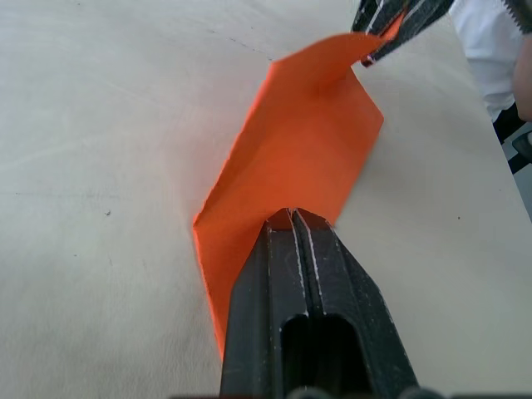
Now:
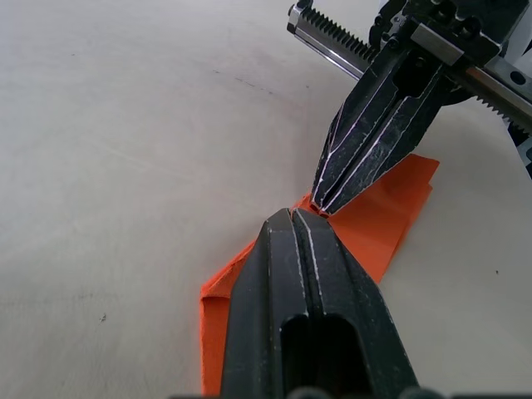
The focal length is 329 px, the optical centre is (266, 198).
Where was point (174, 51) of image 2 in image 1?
[172, 10]
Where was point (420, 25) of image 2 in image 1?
out of view
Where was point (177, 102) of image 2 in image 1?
[173, 53]
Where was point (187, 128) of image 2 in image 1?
[182, 76]
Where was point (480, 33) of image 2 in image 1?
out of view
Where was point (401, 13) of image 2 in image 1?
out of view
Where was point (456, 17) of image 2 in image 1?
out of view
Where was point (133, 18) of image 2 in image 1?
out of view
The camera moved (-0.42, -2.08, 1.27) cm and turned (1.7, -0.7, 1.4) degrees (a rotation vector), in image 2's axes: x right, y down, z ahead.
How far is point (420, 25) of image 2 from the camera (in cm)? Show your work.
Match in image 1: out of view, so can't triangulate
Estimated depth ≈ 11.2 cm
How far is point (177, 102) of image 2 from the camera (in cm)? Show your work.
Match in image 1: (173, 53)
Lens distortion: small
With the camera's turn undone = (173, 53) rotated by (-1.7, 0.7, -1.4) degrees = (175, 67)
Parallax in y = 67 - 102 = -35 px
Pixels from centre = 67 - 198 = -131 px
Depth = (focal length * move down - pixels from centre * move ahead) / parallax = (329 * (-2.08) - (-131) * 1.27) / (-35) = (-684.32 - (-166.37)) / (-35) = -517.95 / (-35) = 14.8 cm
